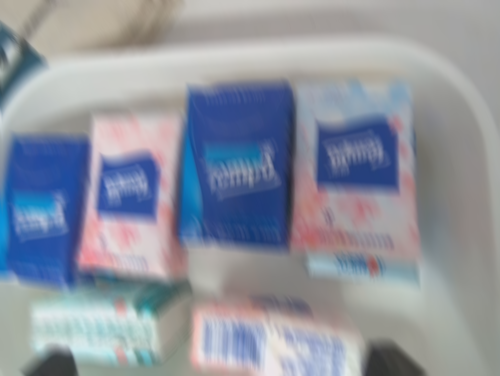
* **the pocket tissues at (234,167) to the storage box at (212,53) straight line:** 5.2cm
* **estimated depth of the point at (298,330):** 14.5cm
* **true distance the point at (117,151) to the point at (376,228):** 12.4cm
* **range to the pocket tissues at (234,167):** 16.1cm
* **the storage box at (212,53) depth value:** 15.7cm
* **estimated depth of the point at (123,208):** 16.4cm
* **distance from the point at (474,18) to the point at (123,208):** 22.8cm
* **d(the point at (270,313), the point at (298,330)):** 1.2cm
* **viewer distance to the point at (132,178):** 16.5cm
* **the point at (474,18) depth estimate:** 22.2cm
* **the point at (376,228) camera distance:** 15.4cm
